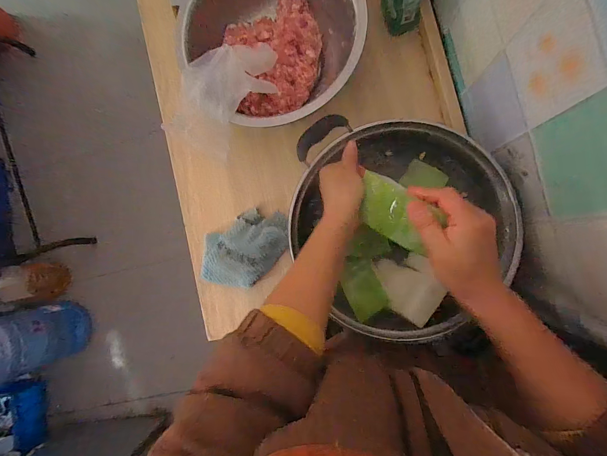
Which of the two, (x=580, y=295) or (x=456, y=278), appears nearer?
(x=456, y=278)

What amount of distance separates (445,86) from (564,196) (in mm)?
252

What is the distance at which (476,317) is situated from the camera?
10.24 inches

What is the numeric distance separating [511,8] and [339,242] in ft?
0.994

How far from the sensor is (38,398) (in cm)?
128.7

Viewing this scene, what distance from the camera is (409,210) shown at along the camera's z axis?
0.289 meters

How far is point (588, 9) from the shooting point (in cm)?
22.5

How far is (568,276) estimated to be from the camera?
30.5 cm

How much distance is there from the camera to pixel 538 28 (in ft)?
0.898

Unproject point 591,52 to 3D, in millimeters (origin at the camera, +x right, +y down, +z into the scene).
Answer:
(229, -139, 230)

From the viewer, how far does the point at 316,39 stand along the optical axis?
0.480 m

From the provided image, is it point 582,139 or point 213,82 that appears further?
point 213,82

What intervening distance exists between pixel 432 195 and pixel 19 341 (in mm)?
1665

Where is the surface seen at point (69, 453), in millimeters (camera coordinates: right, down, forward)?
(-1024, 987, 1267)

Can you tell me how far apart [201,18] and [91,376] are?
165.3 centimetres

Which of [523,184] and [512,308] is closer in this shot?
[512,308]

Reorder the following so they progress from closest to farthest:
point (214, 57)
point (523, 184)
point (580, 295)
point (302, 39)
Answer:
1. point (580, 295)
2. point (523, 184)
3. point (214, 57)
4. point (302, 39)

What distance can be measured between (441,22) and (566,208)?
330mm

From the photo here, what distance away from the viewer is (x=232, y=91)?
0.422m

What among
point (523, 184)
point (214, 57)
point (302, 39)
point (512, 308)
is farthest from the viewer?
point (302, 39)

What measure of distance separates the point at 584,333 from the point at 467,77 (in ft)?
1.144

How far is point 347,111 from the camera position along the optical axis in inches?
20.48

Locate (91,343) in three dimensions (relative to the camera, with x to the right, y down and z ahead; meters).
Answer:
(-1.066, 0.578, 1.451)
